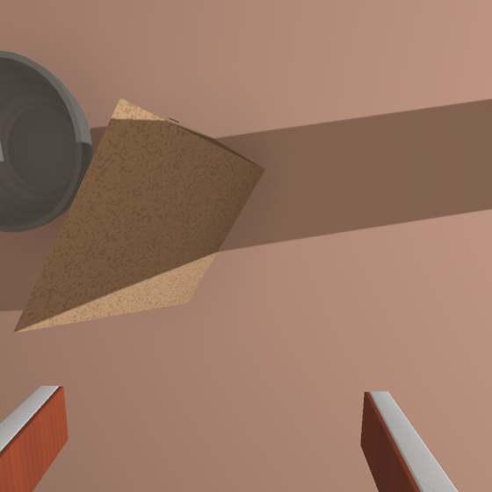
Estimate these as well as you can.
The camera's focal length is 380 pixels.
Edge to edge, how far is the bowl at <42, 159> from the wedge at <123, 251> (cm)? roughly 4 centimetres
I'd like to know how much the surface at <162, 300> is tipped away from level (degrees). roughly 70°
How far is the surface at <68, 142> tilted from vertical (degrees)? roughly 90°
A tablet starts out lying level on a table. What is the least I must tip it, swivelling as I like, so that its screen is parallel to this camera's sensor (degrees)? roughly 14°
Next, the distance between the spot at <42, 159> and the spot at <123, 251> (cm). roughly 11 centimetres
